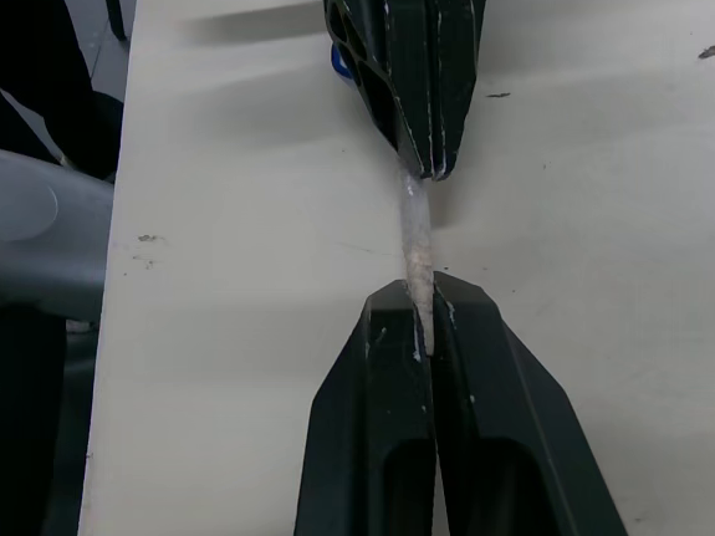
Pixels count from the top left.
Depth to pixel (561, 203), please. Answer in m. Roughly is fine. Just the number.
0.11
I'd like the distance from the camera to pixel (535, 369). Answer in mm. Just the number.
72
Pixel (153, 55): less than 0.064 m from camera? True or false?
False.
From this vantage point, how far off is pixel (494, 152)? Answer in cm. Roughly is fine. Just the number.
12
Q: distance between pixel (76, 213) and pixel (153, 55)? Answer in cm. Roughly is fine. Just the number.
18
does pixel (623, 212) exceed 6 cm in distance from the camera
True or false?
True.
